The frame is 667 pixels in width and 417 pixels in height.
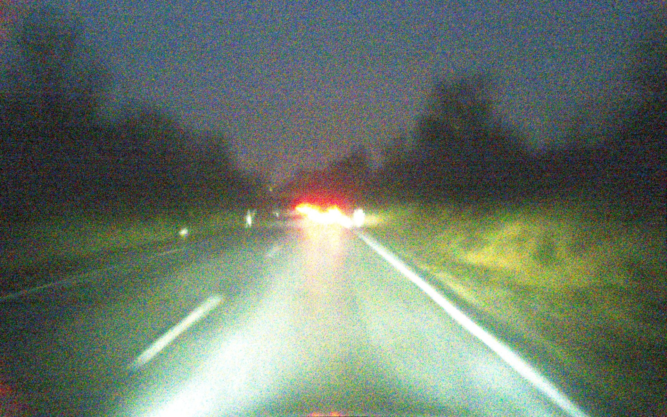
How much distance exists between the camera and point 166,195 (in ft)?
124

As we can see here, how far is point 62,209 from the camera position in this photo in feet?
78.8

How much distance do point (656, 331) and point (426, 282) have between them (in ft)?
14.1

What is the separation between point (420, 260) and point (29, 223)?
48.7 feet

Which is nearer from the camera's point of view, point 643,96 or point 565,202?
point 643,96

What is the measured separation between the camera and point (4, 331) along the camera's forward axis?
7.04 meters

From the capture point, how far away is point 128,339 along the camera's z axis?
21.5 feet

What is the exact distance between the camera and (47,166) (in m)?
22.6

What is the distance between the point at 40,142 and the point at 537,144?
21489 millimetres

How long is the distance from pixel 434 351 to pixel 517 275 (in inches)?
303

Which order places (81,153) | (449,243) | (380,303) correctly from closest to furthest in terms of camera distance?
1. (380,303)
2. (449,243)
3. (81,153)

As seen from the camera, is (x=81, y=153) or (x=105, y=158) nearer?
(x=81, y=153)

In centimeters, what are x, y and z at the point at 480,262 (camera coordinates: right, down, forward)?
(421, 162, 1671)

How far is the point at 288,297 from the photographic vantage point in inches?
367

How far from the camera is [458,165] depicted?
33.0 m

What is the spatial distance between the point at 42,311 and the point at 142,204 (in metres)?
25.7

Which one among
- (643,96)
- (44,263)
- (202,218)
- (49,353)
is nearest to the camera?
(49,353)

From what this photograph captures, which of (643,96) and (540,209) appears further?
(540,209)

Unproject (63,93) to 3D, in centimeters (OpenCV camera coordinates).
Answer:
(-1297, -500, 2645)

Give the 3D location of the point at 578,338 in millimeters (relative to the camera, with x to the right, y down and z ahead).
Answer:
(2900, 1541, 6785)

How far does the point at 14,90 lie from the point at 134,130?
14272 millimetres

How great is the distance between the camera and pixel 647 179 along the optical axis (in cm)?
1404

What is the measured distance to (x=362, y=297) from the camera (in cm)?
936
